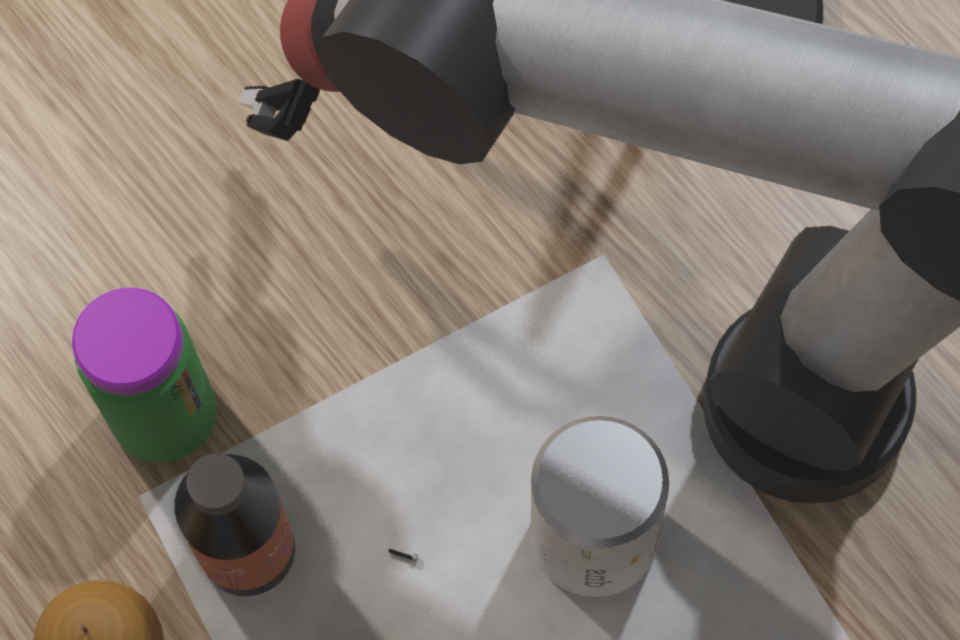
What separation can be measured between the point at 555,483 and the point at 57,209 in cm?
39.4

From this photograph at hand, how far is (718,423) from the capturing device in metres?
1.16

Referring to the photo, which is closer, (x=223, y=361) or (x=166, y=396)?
(x=166, y=396)

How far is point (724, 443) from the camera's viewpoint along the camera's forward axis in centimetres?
116.1

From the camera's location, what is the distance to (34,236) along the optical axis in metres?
1.25

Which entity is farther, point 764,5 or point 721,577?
point 764,5

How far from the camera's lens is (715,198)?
4.114 feet

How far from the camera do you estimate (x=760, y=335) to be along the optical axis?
3.539 feet

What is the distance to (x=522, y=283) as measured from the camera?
123.5 cm

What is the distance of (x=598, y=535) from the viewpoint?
1.06 m

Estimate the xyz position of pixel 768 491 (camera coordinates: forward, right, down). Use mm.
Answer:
(1169, 168, 100)

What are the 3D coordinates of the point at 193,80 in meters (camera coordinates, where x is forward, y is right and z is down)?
(1.295, -0.185, -0.155)

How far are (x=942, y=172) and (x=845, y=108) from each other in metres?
0.06

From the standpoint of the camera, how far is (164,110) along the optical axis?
1287 mm

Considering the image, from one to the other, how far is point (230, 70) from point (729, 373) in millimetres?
414

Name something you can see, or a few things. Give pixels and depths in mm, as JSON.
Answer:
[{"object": "can", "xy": [597, 505], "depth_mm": 1064}]

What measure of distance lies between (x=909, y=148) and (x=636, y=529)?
31.0 centimetres
